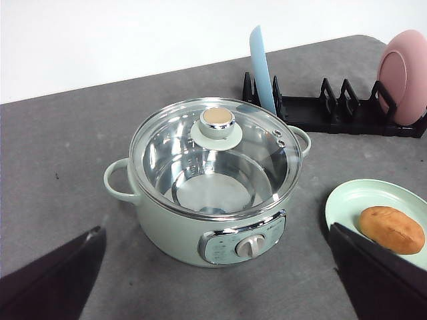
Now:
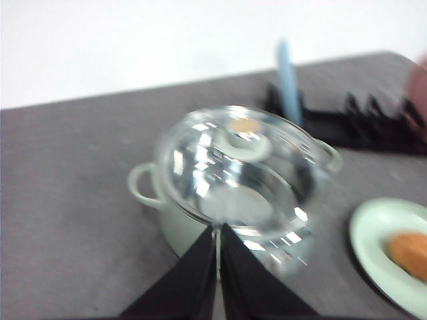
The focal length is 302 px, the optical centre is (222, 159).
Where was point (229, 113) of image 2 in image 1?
[203, 104]
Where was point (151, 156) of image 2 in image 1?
[126, 151]
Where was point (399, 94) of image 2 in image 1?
[372, 77]
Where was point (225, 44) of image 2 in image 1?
[198, 33]
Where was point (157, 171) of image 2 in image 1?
[131, 165]
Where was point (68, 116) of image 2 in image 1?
[39, 114]
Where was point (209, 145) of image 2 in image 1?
[184, 137]
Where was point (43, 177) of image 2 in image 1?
[16, 177]
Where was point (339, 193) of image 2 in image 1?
[315, 175]
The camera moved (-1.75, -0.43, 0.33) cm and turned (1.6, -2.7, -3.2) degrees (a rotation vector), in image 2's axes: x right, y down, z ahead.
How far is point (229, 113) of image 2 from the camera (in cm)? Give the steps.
In image 1: (203, 104)
Lens distortion: small
With the camera's turn undone = (203, 104) rotated by (-1.6, 2.7, 3.2) degrees = (220, 112)
Parallax in x = 220 - 229 = -9 px, too small to triangulate
Depth ~ 50.9 cm
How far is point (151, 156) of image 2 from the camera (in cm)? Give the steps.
In image 1: (126, 151)
Lens distortion: small
With the camera's turn undone = (126, 151) rotated by (-1.6, 2.7, 3.2) degrees = (142, 155)
Parallax in x = 142 - 151 = -9 px, too small to triangulate
Depth ~ 63.2 cm
